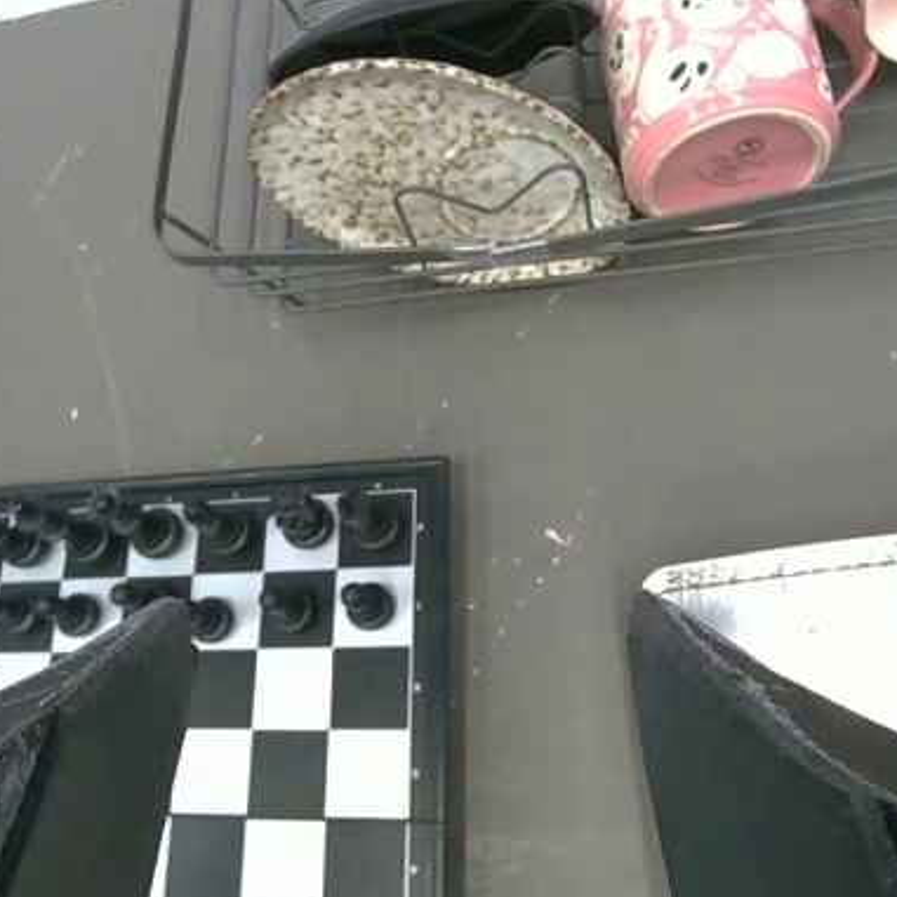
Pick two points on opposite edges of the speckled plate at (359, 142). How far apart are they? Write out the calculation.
Real size ≈ 15.2 cm
Edges: (250, 154), (606, 154)
Size in the image = 606 - 250 = 356 px
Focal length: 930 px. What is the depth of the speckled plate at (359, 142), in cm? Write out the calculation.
Depth = focal length × real size / size in the image = 930 × 15.2 / 356 = 39.7 cm
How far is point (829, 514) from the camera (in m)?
0.394
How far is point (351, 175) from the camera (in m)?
0.411
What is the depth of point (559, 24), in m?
0.400
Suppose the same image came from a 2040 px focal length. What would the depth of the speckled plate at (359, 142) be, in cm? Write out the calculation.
Depth = focal length × real size / size in the image = 2040 × 15.2 / 356 = 87.1 cm
